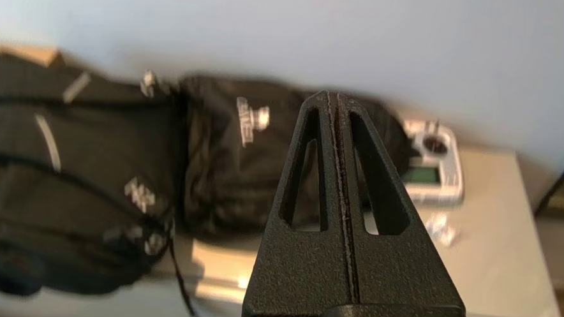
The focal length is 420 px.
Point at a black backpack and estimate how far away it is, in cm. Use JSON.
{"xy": [38, 150], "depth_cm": 49.1}
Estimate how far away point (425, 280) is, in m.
0.074
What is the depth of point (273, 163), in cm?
64.0
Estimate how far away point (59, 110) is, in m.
0.553
